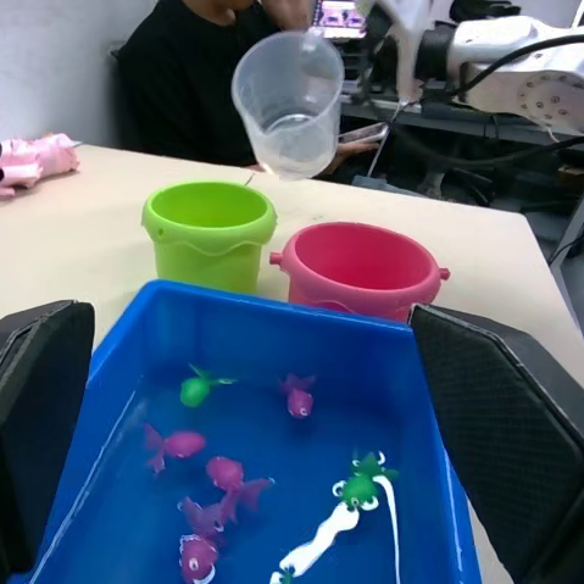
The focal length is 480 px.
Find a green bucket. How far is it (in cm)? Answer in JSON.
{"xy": [209, 229], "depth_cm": 36.3}
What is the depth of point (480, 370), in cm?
7.4
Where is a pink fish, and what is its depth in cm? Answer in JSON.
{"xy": [295, 388], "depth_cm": 31.1}
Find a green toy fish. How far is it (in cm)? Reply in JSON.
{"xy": [195, 388], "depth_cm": 30.7}
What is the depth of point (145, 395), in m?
0.308
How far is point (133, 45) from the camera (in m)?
0.879
